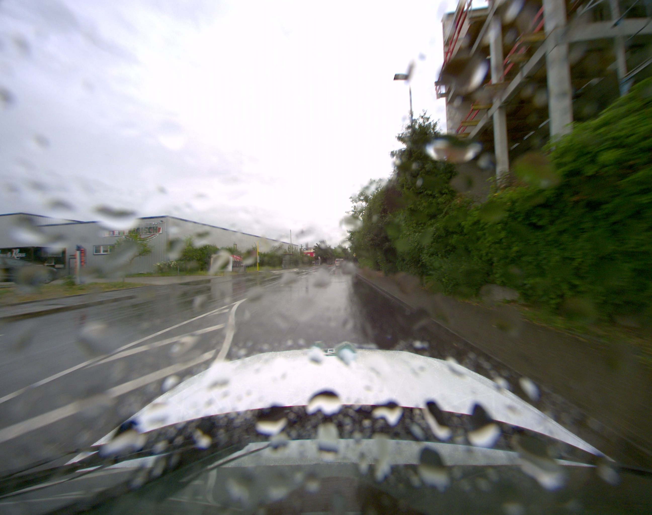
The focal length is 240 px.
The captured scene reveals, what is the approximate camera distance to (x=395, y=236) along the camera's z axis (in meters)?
14.1

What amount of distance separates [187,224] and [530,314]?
31.1 m

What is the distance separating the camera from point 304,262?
62764 mm

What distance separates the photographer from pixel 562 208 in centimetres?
449

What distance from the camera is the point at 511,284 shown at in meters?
6.30

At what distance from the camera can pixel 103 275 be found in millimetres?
23201

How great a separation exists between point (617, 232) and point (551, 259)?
1128mm

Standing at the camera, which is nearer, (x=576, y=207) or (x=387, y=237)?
(x=576, y=207)

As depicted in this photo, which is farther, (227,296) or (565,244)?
(227,296)

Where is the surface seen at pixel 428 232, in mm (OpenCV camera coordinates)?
(3875, -900, 9619)

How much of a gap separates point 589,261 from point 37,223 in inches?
1918

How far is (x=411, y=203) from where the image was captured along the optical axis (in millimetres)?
10852

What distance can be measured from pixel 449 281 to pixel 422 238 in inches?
79.3

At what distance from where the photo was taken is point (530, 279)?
5419 millimetres

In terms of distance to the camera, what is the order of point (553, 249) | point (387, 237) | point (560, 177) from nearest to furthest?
point (560, 177) < point (553, 249) < point (387, 237)

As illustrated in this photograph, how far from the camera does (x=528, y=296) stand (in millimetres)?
5714

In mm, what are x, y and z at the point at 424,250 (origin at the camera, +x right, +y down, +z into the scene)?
(3635, -221, 9434)

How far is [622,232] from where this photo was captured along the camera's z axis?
3.67m

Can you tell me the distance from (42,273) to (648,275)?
25.0 m

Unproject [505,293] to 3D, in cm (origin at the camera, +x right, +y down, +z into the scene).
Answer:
(482, 101, 670)

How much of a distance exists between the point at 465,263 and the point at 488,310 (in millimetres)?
2091

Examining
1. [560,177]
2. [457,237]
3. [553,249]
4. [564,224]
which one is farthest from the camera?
[457,237]

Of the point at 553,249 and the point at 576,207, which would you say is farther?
the point at 553,249
